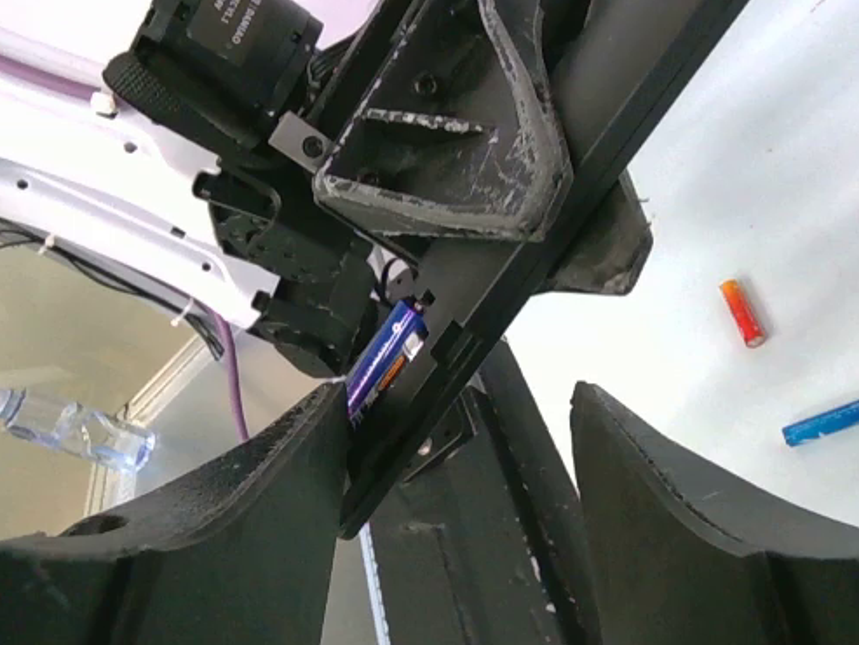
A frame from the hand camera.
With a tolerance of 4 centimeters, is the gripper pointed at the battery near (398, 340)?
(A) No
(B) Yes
B
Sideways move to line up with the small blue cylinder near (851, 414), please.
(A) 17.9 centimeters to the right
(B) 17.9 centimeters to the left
A
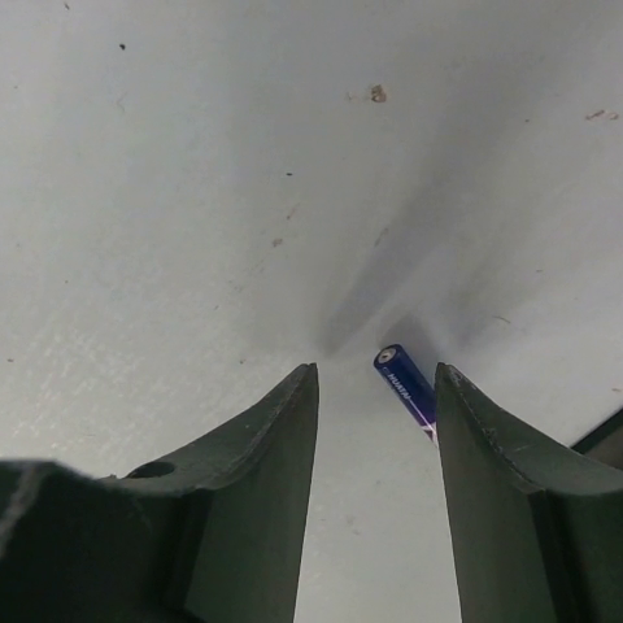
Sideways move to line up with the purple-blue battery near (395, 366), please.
0.6 centimeters to the right.
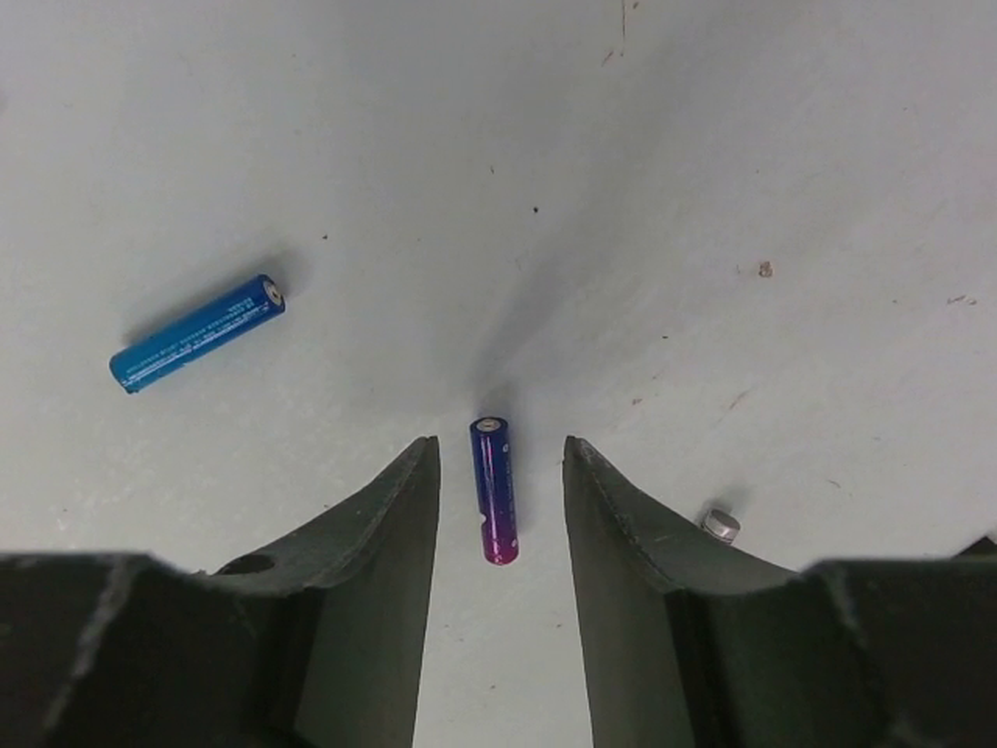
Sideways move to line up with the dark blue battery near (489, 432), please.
0.3 centimeters to the left.
